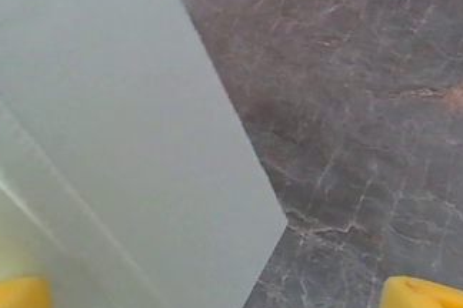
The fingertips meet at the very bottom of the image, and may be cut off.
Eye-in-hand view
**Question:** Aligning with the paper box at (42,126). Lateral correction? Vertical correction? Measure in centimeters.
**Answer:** 2.6cm left and 3.1cm up.

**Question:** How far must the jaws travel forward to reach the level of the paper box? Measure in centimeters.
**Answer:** About 0.6cm.

